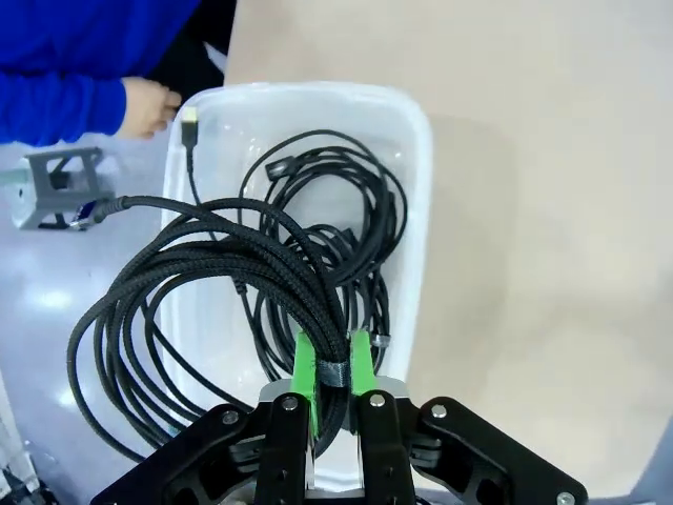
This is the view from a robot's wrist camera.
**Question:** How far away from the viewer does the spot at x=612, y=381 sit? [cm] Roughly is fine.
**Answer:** 33 centimeters

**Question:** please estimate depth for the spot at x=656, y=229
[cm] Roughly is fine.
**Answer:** 30 centimeters

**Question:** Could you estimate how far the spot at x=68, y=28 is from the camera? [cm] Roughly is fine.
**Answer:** 32 centimeters

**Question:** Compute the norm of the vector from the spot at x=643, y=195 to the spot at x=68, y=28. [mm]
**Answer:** 680 millimeters

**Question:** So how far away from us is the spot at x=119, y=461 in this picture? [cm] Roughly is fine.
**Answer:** 189 centimeters

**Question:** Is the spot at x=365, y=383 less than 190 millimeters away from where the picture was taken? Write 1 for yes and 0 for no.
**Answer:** 1

